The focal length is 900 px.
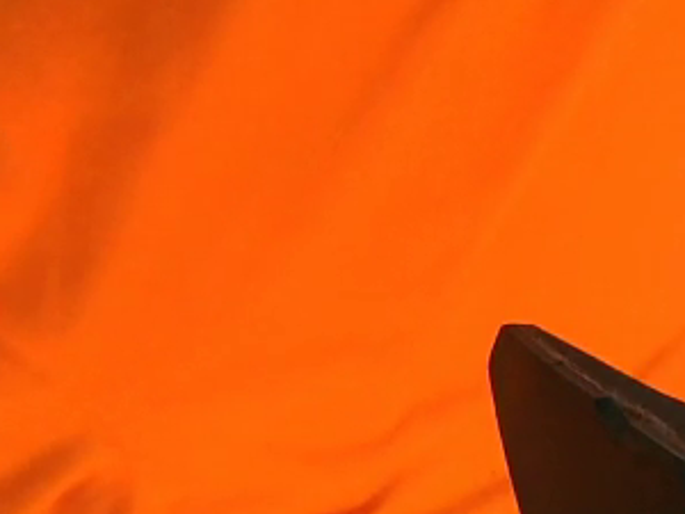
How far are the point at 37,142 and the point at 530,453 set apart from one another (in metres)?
0.14

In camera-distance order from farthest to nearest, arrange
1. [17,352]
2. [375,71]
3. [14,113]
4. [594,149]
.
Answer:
[594,149], [375,71], [17,352], [14,113]

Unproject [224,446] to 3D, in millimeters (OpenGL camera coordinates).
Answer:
(-42, -66, -313)

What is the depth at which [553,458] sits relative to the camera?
12.4 centimetres

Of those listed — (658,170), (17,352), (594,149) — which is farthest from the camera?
(658,170)

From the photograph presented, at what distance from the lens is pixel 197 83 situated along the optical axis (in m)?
0.23

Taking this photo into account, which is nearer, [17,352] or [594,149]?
[17,352]

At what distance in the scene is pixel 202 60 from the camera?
22.6cm

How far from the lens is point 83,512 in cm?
27.9

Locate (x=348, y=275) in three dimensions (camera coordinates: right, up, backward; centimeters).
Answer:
(0.1, -0.6, -31.0)

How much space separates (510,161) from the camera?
1.111ft

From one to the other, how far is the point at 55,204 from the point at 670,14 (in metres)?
0.26

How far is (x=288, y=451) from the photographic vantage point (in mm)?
340

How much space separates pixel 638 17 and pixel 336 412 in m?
0.19

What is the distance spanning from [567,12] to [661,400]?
0.23 m

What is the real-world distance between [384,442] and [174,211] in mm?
177

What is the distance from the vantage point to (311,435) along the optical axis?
1.130 feet

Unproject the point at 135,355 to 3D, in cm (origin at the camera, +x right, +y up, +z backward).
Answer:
(-6.2, -2.9, -26.3)

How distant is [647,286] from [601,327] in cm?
3.6

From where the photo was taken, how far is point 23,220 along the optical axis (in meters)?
0.22

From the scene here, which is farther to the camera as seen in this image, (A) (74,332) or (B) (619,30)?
(B) (619,30)

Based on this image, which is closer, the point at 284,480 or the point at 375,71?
the point at 375,71

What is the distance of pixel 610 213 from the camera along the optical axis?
412mm
